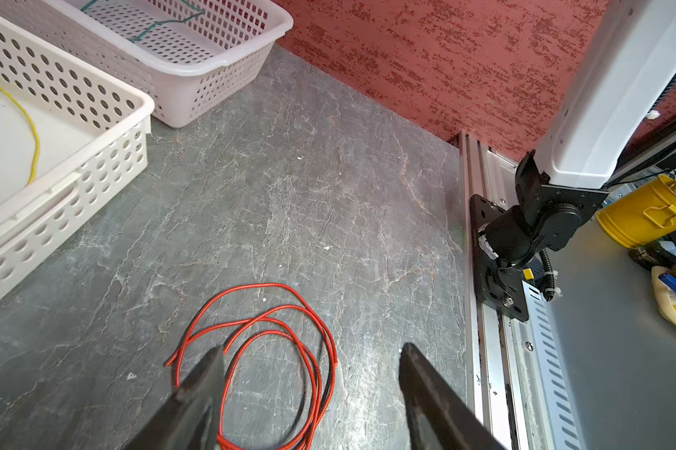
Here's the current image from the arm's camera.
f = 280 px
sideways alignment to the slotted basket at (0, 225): Left: 18.3 cm.
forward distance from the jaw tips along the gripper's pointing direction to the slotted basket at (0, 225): 7.7 cm.
